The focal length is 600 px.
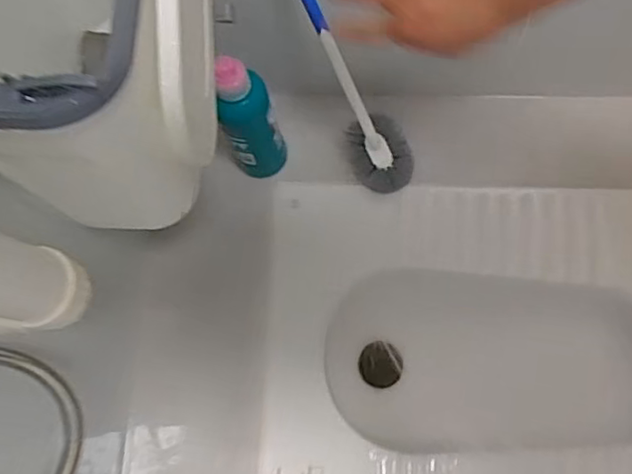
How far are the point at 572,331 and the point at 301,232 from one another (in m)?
0.359

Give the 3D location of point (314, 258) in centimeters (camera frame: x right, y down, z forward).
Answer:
(-0.2, 2.8, 78.4)

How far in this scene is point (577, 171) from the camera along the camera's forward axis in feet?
2.510

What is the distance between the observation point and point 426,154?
778 millimetres

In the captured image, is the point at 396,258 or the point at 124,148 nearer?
the point at 124,148

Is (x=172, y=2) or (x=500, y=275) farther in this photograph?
(x=500, y=275)

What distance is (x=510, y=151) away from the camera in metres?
0.774

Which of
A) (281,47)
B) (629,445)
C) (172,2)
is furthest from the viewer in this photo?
(281,47)

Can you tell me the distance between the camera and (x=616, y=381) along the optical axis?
69.5 centimetres

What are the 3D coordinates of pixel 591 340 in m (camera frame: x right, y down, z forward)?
(0.334, 0.125, 0.712)

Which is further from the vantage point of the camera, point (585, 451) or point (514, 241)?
point (514, 241)

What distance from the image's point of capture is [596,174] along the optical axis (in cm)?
76.1

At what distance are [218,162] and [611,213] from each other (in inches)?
20.02

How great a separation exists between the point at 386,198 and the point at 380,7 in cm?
34.5

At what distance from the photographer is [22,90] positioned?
0.331m

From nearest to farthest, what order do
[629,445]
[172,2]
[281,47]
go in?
[172,2], [629,445], [281,47]

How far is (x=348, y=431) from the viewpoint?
2.330 feet

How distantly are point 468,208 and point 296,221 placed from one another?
22.3 cm

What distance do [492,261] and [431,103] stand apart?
0.728ft

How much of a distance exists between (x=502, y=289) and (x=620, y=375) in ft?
0.556

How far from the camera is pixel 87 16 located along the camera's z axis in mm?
587

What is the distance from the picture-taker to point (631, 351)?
0.699m

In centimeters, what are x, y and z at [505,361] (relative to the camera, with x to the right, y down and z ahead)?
(23.6, 15.5, 73.8)
